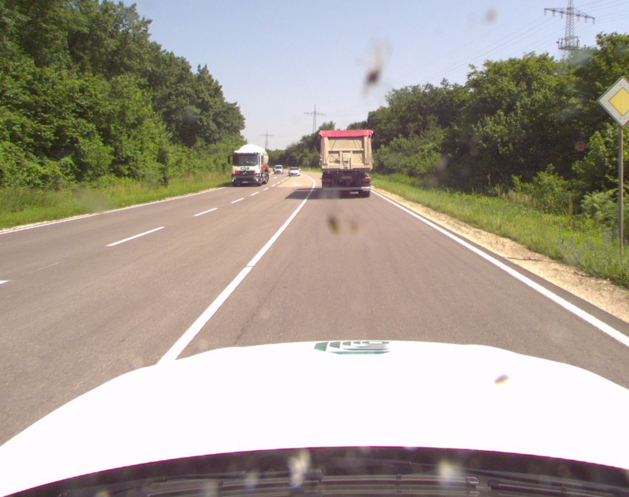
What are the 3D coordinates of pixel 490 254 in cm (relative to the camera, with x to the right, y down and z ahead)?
(306, 9, 793)

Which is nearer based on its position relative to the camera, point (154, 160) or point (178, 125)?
point (154, 160)

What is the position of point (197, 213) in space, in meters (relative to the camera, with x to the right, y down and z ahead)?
(-4.08, -1.30, 16.72)

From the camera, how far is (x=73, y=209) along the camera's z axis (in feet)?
58.9

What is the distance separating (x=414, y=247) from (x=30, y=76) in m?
23.5

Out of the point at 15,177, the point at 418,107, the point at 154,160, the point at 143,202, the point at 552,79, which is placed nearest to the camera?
the point at 15,177

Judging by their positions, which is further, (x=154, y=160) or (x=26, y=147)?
(x=154, y=160)

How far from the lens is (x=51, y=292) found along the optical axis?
6.20 meters

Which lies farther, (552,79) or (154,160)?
(154,160)

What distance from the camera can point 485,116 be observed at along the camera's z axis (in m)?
28.3

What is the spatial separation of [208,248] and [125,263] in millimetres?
1673

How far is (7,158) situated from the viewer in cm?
2041

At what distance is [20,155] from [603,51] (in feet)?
88.7

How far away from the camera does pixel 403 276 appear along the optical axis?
256 inches

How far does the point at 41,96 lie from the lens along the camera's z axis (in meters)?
22.9

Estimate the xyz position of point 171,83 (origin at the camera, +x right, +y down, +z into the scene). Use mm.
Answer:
(-19952, -22867, 63279)

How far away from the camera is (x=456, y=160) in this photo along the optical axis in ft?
114

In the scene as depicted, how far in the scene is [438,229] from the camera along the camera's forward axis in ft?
36.1

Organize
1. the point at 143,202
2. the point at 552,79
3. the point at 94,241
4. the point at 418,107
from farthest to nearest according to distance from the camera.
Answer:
the point at 418,107
the point at 552,79
the point at 143,202
the point at 94,241

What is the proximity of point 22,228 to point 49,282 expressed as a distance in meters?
9.37

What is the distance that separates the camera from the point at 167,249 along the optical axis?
9238 millimetres

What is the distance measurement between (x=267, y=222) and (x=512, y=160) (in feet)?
52.7

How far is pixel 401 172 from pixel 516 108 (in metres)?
23.4
